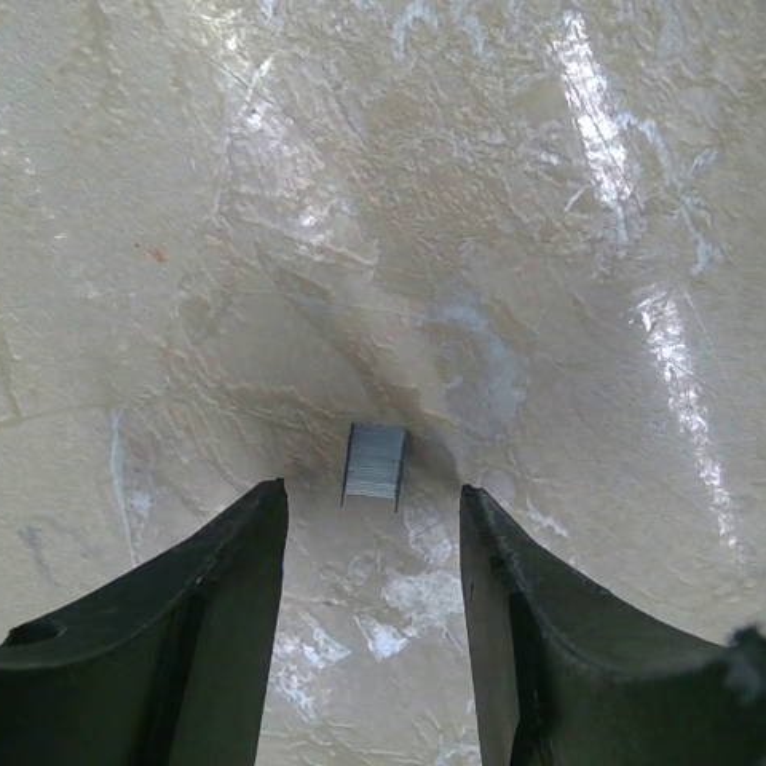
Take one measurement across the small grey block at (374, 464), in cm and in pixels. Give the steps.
Physical span ≈ 1.7 cm
Endpoints: (370, 496), (379, 427)
Span in pixels = √((379 - 370)² + (496 - 427)²) = 70 px
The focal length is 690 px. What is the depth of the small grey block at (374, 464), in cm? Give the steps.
Distance = focal length × physical span / span in pixels = 690 × 1.7 / 70 = 16.8 cm
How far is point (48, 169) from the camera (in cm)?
13.6
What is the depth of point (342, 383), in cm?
15.0
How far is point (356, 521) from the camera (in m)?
0.16
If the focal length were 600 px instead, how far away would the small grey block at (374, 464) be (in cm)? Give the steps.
Distance = focal length × physical span / span in pixels = 600 × 1.7 / 70 = 14.6 cm
